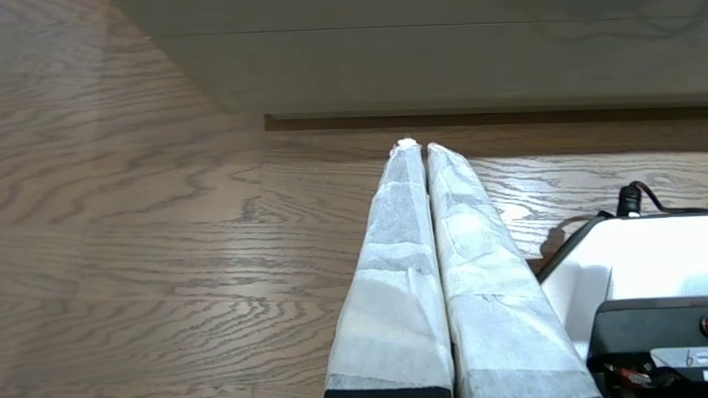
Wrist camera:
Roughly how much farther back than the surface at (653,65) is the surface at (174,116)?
It's 26.2 centimeters farther away.
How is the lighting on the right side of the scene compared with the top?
Brighter, with some glare
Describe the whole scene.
The view looks down at a brown surface with wood grain, with a plain greyish panel across the top. Two long, tapered fingers wrapped in whitish material reach up from the bottom edge. At the right is a white and black device with a black cable attached.
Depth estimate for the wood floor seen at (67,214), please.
I'd estimate 92.3 centimeters.
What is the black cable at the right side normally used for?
It is normally used to carry power or signals to a device.
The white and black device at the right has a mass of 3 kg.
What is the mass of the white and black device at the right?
The white and black device has a mass of 3 kg.
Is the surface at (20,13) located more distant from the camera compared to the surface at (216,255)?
Yes
